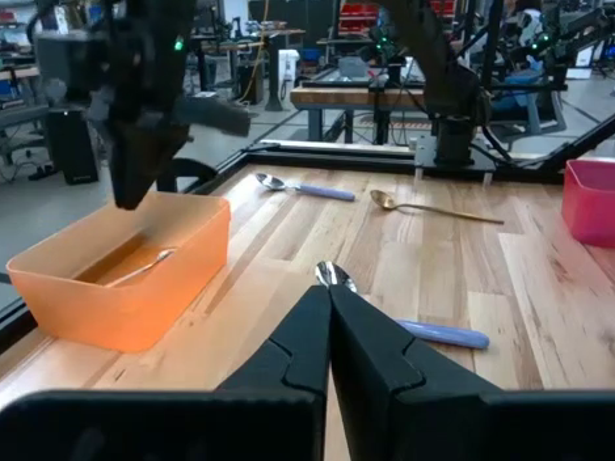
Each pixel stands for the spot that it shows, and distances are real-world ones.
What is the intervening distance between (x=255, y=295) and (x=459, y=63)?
1.488 feet

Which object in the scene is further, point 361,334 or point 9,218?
point 9,218

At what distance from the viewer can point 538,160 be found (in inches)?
27.78

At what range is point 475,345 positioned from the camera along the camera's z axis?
336mm

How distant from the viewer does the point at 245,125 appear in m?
0.314

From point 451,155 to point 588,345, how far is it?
428 millimetres

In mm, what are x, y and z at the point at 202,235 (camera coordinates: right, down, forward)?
(-98, 4, 392)

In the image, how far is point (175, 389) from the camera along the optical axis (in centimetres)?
30.2

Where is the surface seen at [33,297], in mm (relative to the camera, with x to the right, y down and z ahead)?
(-216, 53, 324)

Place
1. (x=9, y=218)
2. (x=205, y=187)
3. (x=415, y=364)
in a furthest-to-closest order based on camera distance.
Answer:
(x=9, y=218)
(x=205, y=187)
(x=415, y=364)

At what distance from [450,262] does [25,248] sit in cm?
257.7

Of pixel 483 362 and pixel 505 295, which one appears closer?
pixel 483 362

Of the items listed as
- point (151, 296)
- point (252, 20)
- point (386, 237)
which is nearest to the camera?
point (151, 296)

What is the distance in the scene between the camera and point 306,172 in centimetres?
74.5

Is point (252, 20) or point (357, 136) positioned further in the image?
point (252, 20)

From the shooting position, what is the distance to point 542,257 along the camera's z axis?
1.544ft

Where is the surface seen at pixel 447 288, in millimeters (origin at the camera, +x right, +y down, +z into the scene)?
(136, 57, 417)

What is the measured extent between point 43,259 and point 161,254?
0.126 metres

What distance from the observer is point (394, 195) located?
2.099 feet

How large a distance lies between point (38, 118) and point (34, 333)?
382.0 cm

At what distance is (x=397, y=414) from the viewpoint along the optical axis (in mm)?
59

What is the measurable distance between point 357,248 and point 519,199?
0.287 m

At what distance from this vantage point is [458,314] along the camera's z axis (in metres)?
0.380
